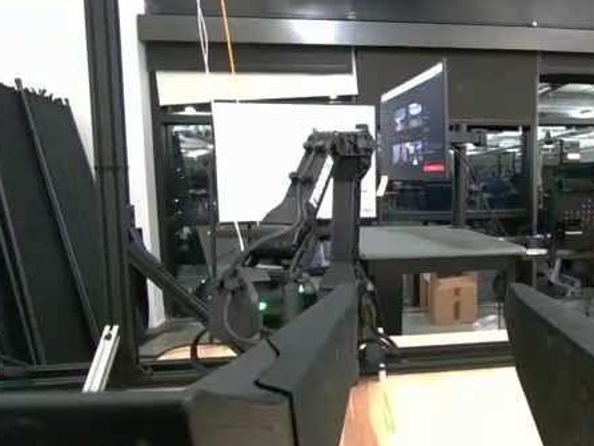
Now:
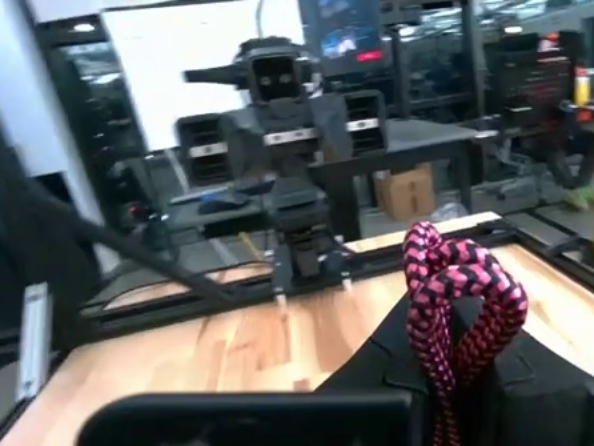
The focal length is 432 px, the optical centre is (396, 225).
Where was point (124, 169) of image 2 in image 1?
[190, 234]
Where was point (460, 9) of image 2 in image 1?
[523, 133]
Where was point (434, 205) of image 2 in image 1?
[477, 315]
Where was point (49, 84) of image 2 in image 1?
[153, 153]
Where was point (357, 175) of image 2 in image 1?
[405, 273]
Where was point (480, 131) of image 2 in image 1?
[529, 248]
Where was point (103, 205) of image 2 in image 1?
[167, 263]
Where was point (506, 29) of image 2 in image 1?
[567, 155]
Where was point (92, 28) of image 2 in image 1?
[197, 113]
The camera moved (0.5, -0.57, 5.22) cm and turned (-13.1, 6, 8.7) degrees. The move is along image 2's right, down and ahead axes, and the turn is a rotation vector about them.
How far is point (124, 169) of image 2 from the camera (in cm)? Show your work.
Same point in image 1: (190, 234)
Lens distortion: small
Without the rotation = (190, 234) rotated by (13.1, -6, -8.7) degrees = (124, 169)
Disparity in x = 124 − 124 = 0 px, too small to triangulate
Depth by eye ≈ 325.0 cm
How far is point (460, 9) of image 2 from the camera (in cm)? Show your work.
Same point in image 1: (523, 133)
Lens distortion: small
Without the rotation = (523, 133) rotated by (13.1, -6, -8.7) degrees = (460, 10)
Disparity in y = 10 − 9 = 1 px, too small to triangulate
Depth by eye ≈ 335.2 cm
